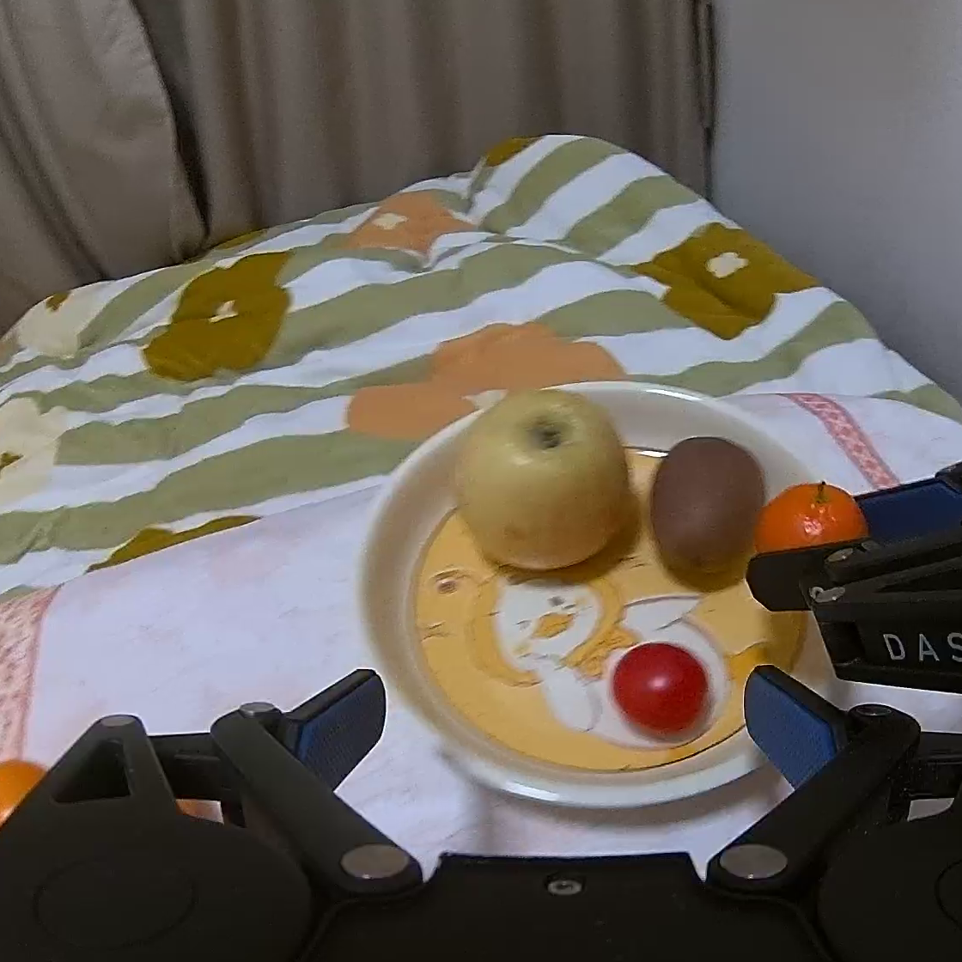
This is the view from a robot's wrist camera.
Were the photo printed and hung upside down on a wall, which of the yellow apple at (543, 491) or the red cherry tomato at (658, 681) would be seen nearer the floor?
the yellow apple
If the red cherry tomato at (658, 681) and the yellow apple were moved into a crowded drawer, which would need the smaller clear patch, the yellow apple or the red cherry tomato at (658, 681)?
the red cherry tomato
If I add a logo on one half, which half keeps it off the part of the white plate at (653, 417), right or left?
left
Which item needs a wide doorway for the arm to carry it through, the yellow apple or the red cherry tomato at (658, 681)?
the yellow apple
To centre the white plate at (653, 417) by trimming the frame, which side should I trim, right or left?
left
